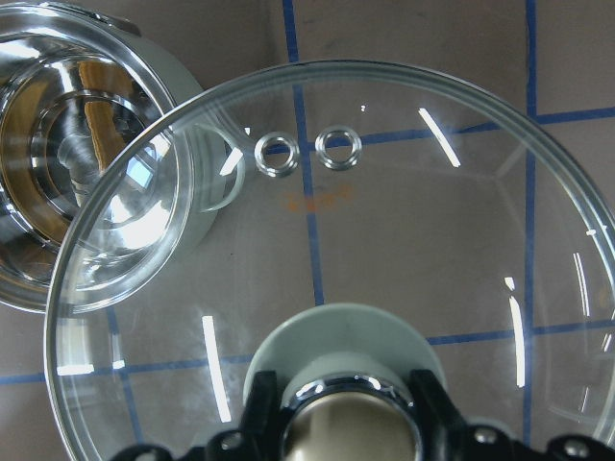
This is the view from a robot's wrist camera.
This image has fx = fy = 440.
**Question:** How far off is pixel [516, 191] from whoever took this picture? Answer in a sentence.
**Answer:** It's roughly 0.459 meters from the lens.

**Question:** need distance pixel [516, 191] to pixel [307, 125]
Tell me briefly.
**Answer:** Estimated: 0.230 meters.

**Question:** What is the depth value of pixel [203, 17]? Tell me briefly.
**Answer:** Close to 0.440 meters.

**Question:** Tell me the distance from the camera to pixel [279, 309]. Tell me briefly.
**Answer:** About 0.440 meters from the camera.

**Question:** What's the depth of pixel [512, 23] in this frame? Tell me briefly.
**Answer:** 0.440 meters.

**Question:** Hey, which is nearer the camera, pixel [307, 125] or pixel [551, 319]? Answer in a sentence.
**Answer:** That would be pixel [307, 125].

